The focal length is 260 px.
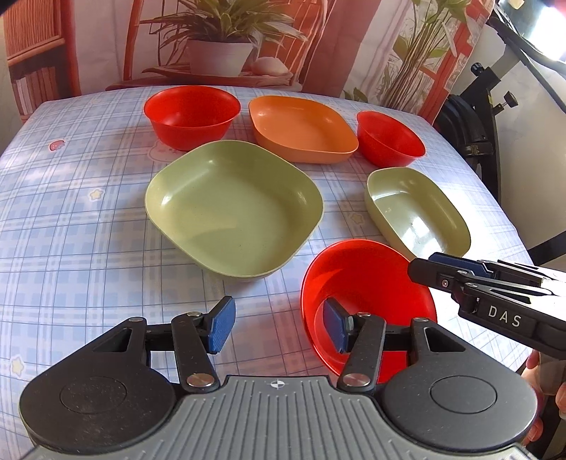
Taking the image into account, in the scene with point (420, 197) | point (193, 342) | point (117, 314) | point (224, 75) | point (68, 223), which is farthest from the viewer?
point (224, 75)

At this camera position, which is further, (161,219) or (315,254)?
(315,254)

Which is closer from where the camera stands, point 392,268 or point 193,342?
point 193,342

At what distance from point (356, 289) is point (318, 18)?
1.844 ft

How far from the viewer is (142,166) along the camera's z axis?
26.6cm

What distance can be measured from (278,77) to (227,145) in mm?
400

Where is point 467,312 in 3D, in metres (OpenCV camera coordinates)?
(0.110, 0.043, 0.120)

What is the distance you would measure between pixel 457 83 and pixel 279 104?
802 mm

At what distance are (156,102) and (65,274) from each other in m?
0.22

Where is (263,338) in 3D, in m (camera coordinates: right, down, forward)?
(-0.011, 0.077, 0.194)

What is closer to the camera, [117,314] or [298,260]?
[117,314]

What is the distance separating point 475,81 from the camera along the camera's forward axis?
60.3 centimetres

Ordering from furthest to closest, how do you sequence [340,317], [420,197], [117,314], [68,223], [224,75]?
[224,75] > [420,197] > [68,223] > [117,314] > [340,317]

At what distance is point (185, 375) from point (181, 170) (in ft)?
0.72

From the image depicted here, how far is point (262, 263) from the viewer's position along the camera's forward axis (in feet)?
0.74

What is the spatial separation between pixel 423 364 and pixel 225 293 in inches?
6.69

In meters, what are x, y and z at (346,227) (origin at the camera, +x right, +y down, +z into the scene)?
(0.074, -0.012, 0.280)

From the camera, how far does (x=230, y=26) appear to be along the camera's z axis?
1.325 feet

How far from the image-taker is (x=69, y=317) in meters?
0.16

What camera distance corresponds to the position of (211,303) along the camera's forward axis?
20.0cm

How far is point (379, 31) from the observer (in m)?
0.46

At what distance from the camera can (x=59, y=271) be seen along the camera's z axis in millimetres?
174

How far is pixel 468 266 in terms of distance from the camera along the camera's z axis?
6.33 inches
